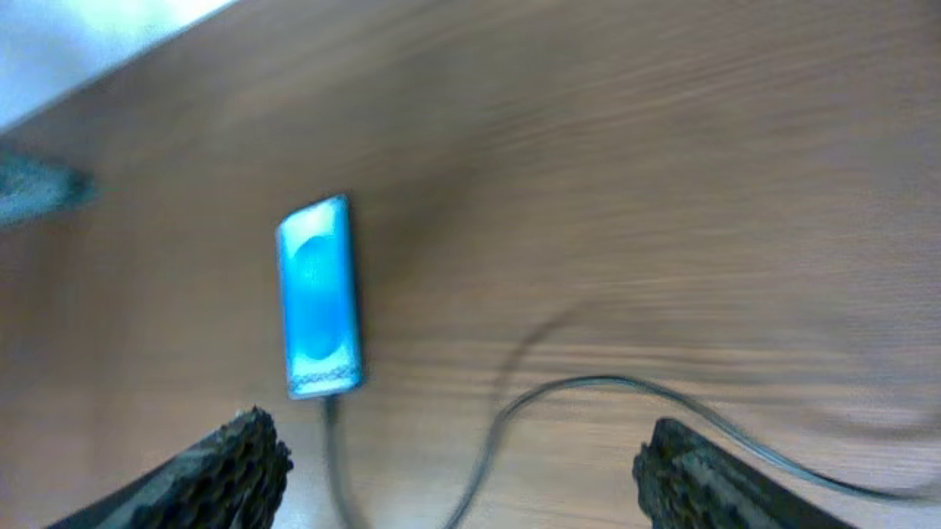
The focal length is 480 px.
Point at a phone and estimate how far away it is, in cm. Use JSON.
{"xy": [315, 237], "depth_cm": 40.5}
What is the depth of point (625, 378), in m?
0.284
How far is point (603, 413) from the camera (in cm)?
28.7
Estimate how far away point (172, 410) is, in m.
0.480
